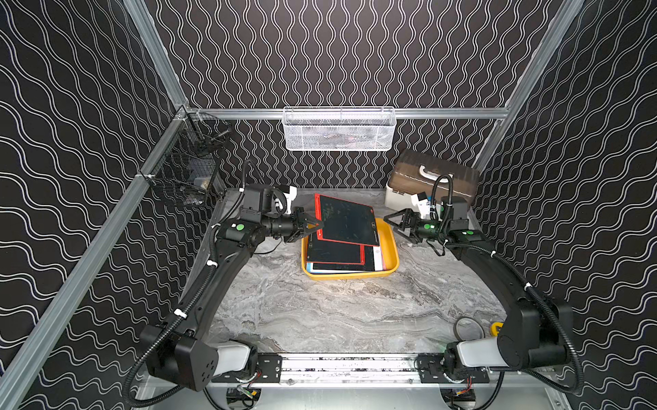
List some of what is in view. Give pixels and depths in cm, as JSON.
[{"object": "adhesive tape roll", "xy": [465, 328], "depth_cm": 83.4}]
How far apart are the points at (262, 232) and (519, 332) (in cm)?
51.5
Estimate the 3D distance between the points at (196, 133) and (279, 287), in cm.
67.8
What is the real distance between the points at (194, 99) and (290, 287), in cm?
76.6
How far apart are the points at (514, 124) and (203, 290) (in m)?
1.129
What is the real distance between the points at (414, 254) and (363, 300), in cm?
29.4
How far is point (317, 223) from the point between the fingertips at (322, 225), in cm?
1.6
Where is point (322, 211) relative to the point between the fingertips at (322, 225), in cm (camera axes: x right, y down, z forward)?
-0.1, -4.0, 2.7
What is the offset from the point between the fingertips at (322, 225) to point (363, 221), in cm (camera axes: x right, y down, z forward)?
12.7, -1.1, 10.1
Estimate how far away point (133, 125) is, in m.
0.711
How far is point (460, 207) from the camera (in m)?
0.648
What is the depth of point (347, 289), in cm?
92.1
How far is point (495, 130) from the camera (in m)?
0.998
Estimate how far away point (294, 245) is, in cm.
103.1
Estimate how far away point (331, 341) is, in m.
0.816
